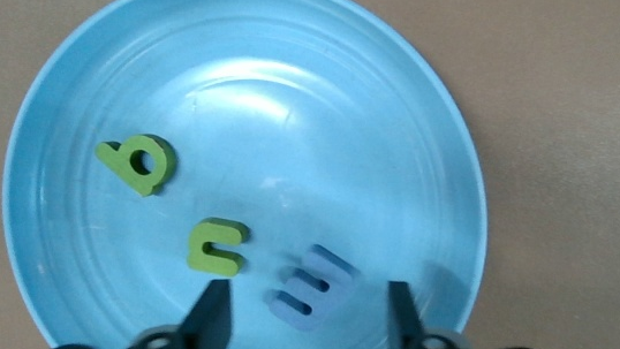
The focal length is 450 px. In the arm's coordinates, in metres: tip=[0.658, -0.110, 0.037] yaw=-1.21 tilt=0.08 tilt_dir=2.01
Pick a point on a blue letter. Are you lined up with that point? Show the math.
Blue letter: at (312, 286)
Where the gripper would land: (316, 288)
Gap right in the image ≈ -0.001 m
Gap up in the image ≈ 0.000 m
Image right, in the arm's axes = (cos(yaw), sin(yaw)) = (cos(-1.21), sin(-1.21)) = (0.353, -0.936)
Image up, in the arm's axes = (-sin(yaw), cos(yaw)) = (0.936, 0.353)
Move = gap right × image right + gap up × image up = -0.001 × (0.353, -0.936) + 0.000 × (0.936, 0.353) = (0.000, 0.001) m
Goal = tip + move = (0.658, -0.110) + (0.000, 0.001) = (0.658, -0.109) m
Distance to move = √(0.000² + 0.001²) = 0.001 m
Lined up (within 0.02 m)? 0.001 < 0.02, so yes
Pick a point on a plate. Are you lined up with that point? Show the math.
Plate: at (309, 65)
Where the gripper would land: (316, 288)
Gap right in the image ≈ 0.000 m
Gap up in the image ≈ 0.094 m
Image right, in the arm's axes = (cos(yaw), sin(yaw)) = (cos(-1.21), sin(-1.21)) = (0.353, -0.936)
Image up, in the arm's axes = (-sin(yaw), cos(yaw)) = (0.936, 0.353)
Move = gap right × image right + gap up × image up = 0.000 × (0.353, -0.936) + 0.094 × (0.936, 0.353) = (0.088, 0.033) m
Goal = tip + move = (0.658, -0.110) + (0.088, 0.033) = (0.746, -0.077) m
Distance to move = √(0.088² + 0.033²) = 0.094 m
Lined up (within 0.02 m)? 0.094 ≥ 0.02, so no
